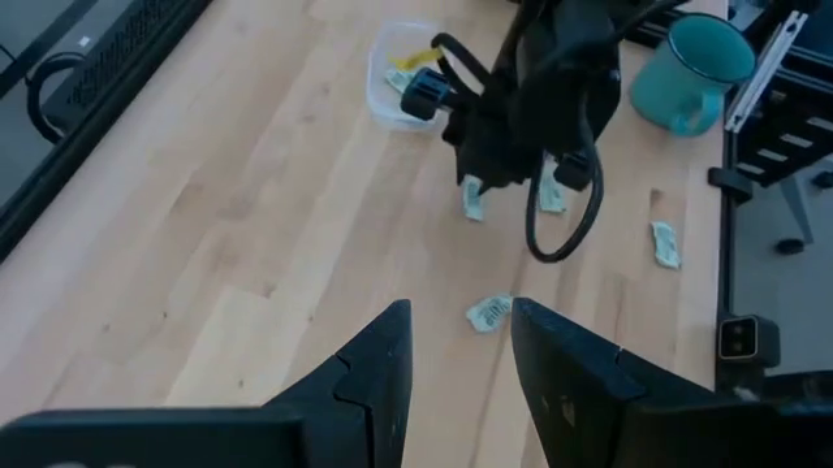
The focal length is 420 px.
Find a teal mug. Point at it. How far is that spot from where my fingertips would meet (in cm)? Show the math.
Where the fingertips would meet: pixel (458, 312), depth ≈ 11.0 cm
Teal mug: pixel (700, 63), depth ≈ 52.7 cm
Ahead = object depth - fingertip depth = 52.7 - 11.0 = 41.7 cm
Right of the fingertips ≈ 34.5 cm
Down from the fingertips ≈ -24.1 cm
Total distance = √(ahead² + right² + down²) = √(41.7² + 34.5² + (-24.1)²) = 59.2 cm
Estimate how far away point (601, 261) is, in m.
0.476
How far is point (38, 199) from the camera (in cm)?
41.8
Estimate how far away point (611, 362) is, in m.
0.070
